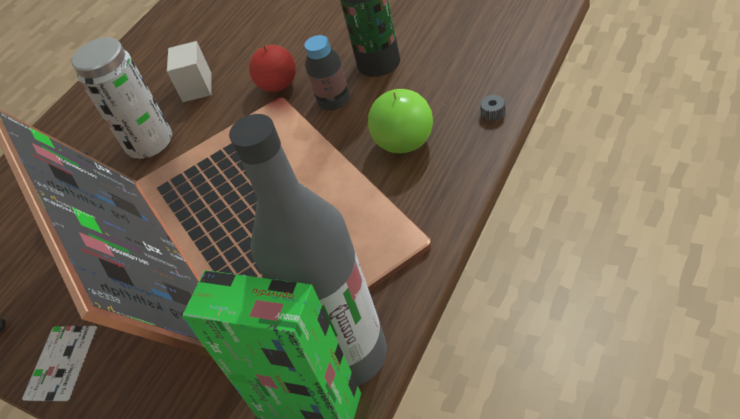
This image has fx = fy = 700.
Between the surface at column 346, row 313 and the surface at column 438, row 237, the more distant from the lens is the surface at column 438, row 237.
The estimated depth of the surface at column 365, row 353 from the camera is sixty-three centimetres.
The card located at column 60, row 364 is at a depth of seventy-four centimetres.
In camera coordinates, the surface at column 155, row 318 has a depth of fifty-nine centimetres.
Between the bottle located at column 325, row 74 and the box located at column 274, row 347, the one lying at greater depth is the bottle.
The jar located at column 122, row 97 sits eighty-four centimetres from the camera.
